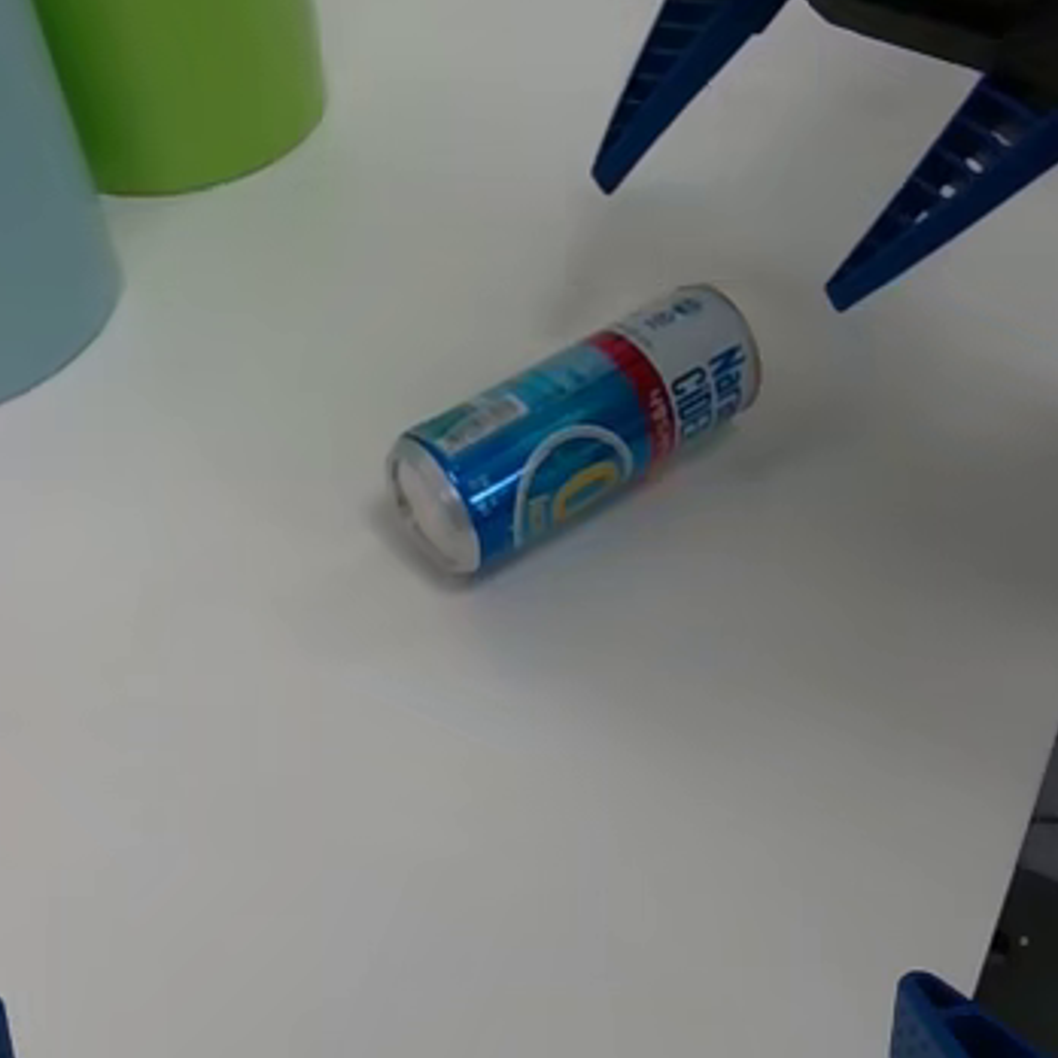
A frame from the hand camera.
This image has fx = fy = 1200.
Is the breadth of the can smaller than 0.85 inches? (yes/no)
Answer:
No
How long is the can, in inches? Number only.
Answer:
5.4
how far away is the can from the camera in this shot
Measure in inches. Number only.
Answer:
15.4
